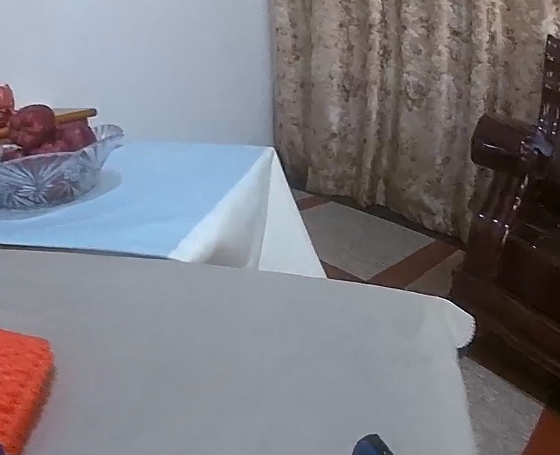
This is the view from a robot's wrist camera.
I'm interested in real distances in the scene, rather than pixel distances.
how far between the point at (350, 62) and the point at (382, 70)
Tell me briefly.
My estimate is 179 mm.
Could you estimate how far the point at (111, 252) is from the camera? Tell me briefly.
Its depth is about 420 mm.
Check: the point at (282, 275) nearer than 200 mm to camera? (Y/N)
N
